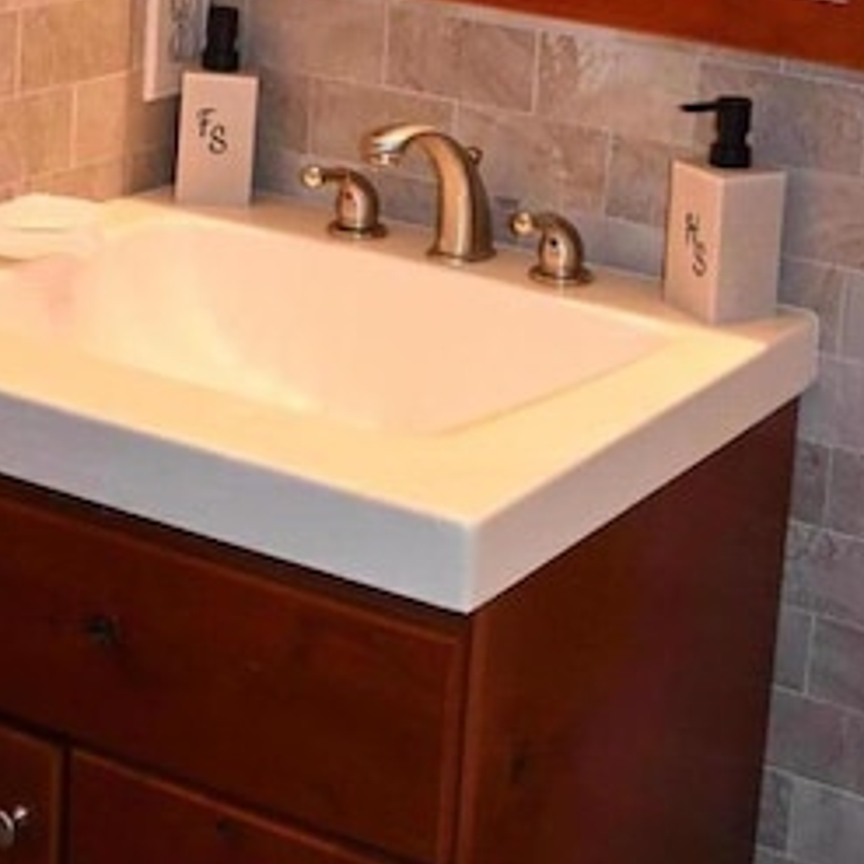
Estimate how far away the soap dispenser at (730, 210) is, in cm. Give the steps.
Opposite edges: (733, 92), (717, 327)
Actual size ~ 19.3 cm
Size in pixels = sqrt((733 - 717)**2 + (327 - 92)**2) = 236 px
Focal length ~ 2290 px
Distance from the camera = focal length * actual size / size in pixels = 2290 * 19.3 / 236 = 187.3 cm
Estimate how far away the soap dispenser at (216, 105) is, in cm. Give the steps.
Opposite edges: (224, 2), (212, 208)
Actual size ~ 18.9 cm
Size in pixels = sqrt((224 - 212)**2 + (208 - 2)**2) = 206 px
Distance from the camera = focal length * actual size / size in pixels = 2290 * 18.9 / 206 = 210.1 cm
